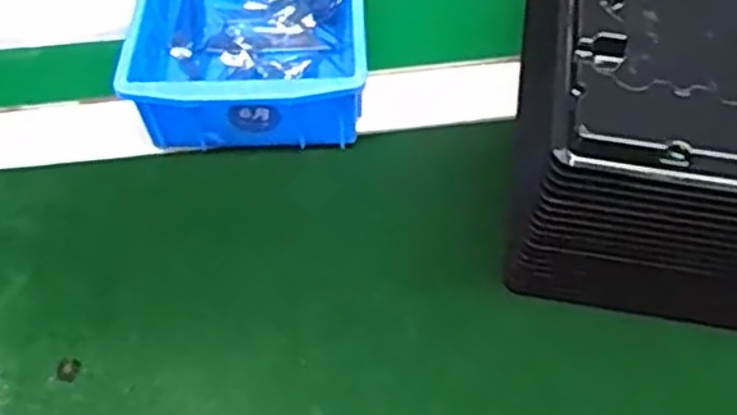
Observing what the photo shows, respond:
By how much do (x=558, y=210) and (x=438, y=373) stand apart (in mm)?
108

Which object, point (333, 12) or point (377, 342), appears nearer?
point (377, 342)

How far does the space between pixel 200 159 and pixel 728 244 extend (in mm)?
284

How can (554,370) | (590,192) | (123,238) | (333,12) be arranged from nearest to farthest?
(590,192), (554,370), (123,238), (333,12)

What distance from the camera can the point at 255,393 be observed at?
0.390m

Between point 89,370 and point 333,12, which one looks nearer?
point 89,370

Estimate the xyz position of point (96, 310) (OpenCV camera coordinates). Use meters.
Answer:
(-0.142, 0.053, 0.415)

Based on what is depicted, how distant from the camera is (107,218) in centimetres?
44.3

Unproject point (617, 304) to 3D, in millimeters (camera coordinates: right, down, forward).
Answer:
(123, 47, 398)

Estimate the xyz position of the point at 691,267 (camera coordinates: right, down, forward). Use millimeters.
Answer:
(147, 26, 366)

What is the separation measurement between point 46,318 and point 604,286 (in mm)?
283

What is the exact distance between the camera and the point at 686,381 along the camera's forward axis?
0.391 meters

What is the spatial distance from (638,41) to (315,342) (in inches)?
8.28

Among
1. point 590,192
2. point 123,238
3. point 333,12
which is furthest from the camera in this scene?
point 333,12

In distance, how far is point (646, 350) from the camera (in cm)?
39.6

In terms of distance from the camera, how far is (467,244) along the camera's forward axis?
1.403 ft

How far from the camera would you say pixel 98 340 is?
406 mm

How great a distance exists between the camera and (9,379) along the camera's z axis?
395mm

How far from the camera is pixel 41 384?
1.295ft

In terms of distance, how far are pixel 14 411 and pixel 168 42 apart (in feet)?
0.759

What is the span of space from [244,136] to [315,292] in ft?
0.336

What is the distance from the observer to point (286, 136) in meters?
0.451
